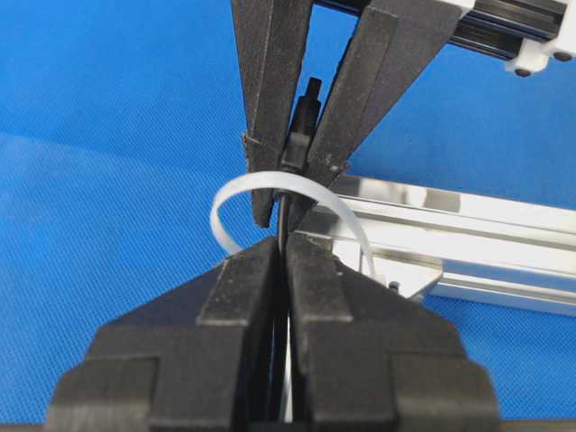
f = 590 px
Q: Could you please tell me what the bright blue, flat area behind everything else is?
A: It is a plain blue background surface.
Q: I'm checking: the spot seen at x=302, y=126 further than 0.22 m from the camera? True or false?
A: false
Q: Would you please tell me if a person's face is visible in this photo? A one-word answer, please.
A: No
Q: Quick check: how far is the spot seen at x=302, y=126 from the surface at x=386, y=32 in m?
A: approximately 0.033 m
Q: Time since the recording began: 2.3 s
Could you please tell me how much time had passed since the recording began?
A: 2.3 seconds had passed since the recording began.
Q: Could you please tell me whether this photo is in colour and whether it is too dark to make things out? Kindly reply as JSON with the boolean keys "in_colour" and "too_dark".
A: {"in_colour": true, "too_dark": false}
